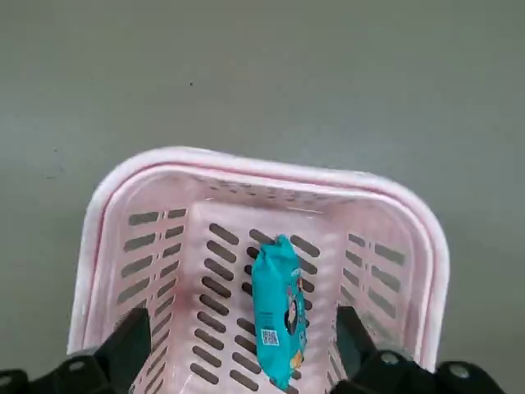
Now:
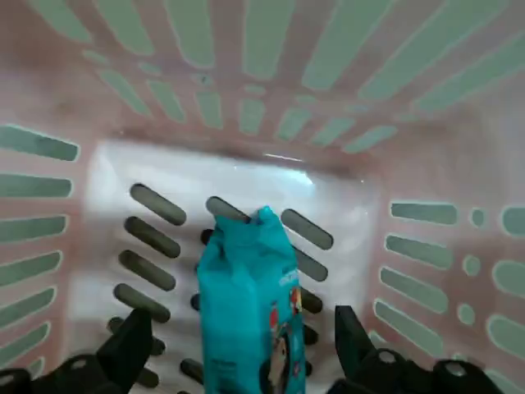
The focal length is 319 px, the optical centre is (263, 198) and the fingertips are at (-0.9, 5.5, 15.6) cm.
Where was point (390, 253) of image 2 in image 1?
[346, 259]
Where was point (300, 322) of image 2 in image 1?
[302, 295]
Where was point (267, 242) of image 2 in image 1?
[284, 255]
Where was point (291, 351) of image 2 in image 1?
[298, 309]
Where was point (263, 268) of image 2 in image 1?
[284, 267]
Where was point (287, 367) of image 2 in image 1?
[296, 317]
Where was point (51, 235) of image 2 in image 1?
[175, 253]
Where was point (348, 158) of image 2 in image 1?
[324, 210]
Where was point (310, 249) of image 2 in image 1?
[306, 257]
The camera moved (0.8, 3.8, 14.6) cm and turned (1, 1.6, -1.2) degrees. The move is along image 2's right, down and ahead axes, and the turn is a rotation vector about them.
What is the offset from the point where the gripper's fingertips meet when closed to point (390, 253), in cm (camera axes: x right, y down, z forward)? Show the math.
Match in image 1: (346, 259)
Lens distortion: small
Corrected for the turn = (346, 259) rotated by (-1, -1.6, 1.2) degrees = (335, 266)
Shift in x = 335 − 390 = -55 px
Pixels from centre = 335 − 263 = 72 px
Depth = (focal length × move right − pixels from centre × move ahead) / shift = (319 × 0.8 − 72 × 14.6) / (-55) = (255.2 − 1051.2) / (-55) = -796 / (-55) = 14.5 cm
Right of the camera = (x − centre x) × depth / focal length = (390 − 263) × 14.5 / 319 = 5.8 cm
Down from the camera = (y − centre y) × depth / focal length = (253 − 198) × 14.5 / 319 = 2.5 cm
From the fingertips = (right, down, depth) − fingertips = (5.8, 2.5, 14.5) − (-0.9, 5.5, 15.6) = (6.7, -3.0, -1.1) cm
Would the fingertips close on that exact spot? no
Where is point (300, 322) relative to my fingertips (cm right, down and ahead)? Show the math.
Match in image 1: (302, 295)
Lens distortion: small
Corrected for the turn = (302, 295) rotated by (-1, -1.6, 1.2) degrees = (291, 302)
Shift in y = 302 − 322 = -20 px
Pixels from centre = 302 − 198 = 104 px
Depth = (focal length × move down − pixels from centre × move ahead) / shift = (319 × 3.8 − 104 × 14.6) / (-20) = (1212.2 − 1518.4) / (-20) = -306.2 / (-20) = 15.3 cm
Right of the camera = (x − centre x) × depth / focal length = (300 − 263) × 15.3 / 319 = 1.8 cm
Down from the camera = (y − centre y) × depth / focal length = (322 − 198) × 15.3 / 319 = 5.9 cm
From the fingertips = (right, down, depth) − fingertips = (1.8, 5.9, 15.3) − (-0.9, 5.5, 15.6) = (2.7, 0.4, -0.3) cm
Would the fingertips close on that exact spot? maybe
